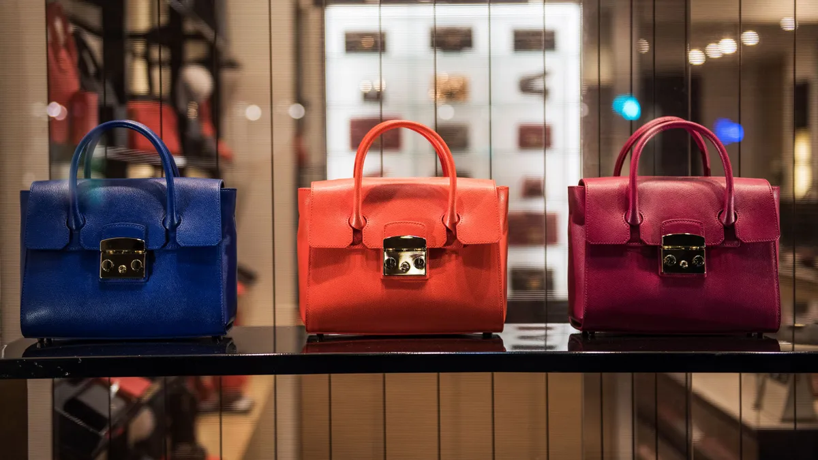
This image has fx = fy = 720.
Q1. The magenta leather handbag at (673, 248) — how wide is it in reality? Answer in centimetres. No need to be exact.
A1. Approximately 25 centimetres

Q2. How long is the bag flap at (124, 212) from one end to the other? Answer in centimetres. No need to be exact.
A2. Approximately 23 centimetres

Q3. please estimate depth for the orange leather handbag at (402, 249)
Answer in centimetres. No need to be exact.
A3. Approximately 83 centimetres

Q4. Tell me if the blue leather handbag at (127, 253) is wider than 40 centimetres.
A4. Nope

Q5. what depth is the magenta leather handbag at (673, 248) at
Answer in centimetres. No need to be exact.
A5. Approximately 84 centimetres

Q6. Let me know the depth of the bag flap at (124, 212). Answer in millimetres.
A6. Approximately 837 millimetres

